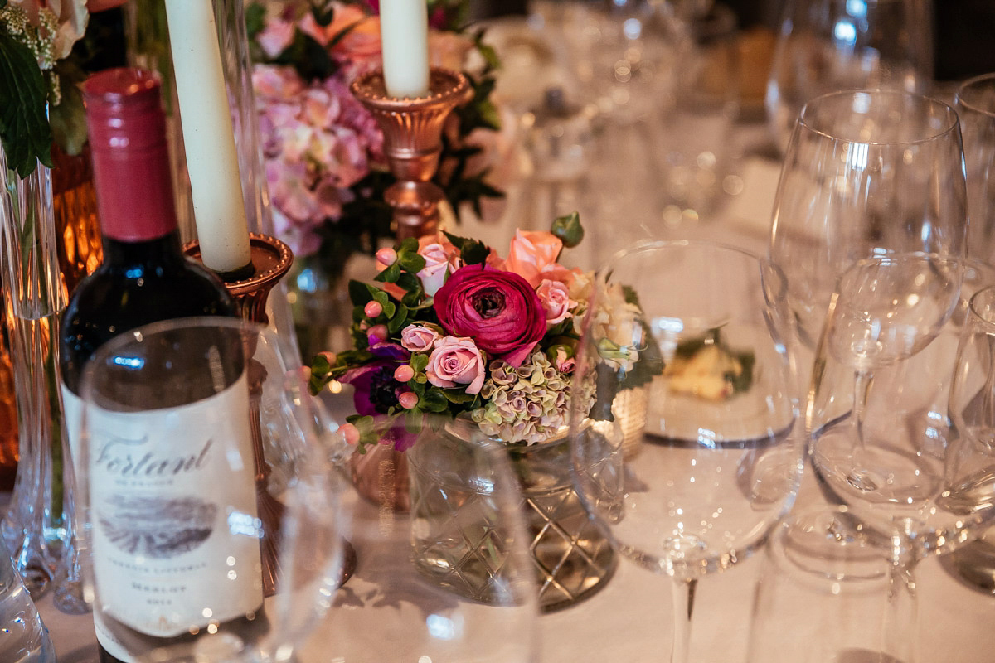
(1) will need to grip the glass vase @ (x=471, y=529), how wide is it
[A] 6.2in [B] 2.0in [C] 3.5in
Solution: C
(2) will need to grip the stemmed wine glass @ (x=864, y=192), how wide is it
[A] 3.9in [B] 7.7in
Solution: A
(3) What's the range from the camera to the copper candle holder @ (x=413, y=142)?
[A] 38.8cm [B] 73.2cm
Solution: B
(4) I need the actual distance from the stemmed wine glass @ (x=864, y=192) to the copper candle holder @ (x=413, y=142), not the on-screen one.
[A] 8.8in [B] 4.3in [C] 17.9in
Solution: A
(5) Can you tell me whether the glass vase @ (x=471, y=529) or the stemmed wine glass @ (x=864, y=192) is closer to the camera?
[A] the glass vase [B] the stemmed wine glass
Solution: A
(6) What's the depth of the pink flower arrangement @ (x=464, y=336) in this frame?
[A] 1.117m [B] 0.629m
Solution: B
